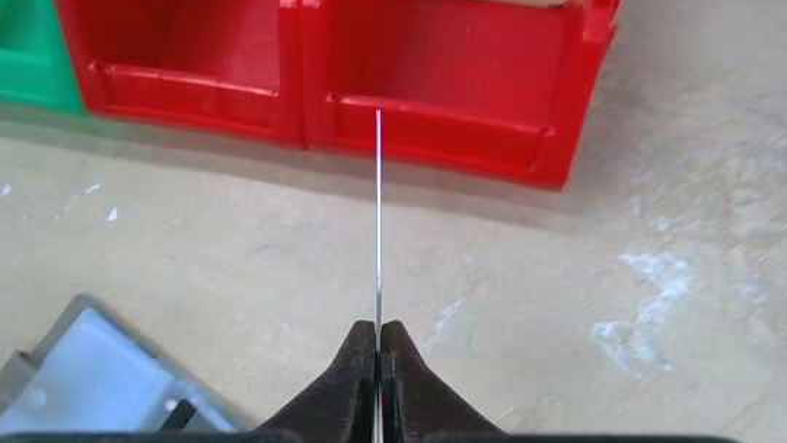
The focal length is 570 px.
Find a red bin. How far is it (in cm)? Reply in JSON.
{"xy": [481, 83], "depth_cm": 29.6}
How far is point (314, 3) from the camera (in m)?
0.23
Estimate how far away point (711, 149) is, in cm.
27.2
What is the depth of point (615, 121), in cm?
28.3
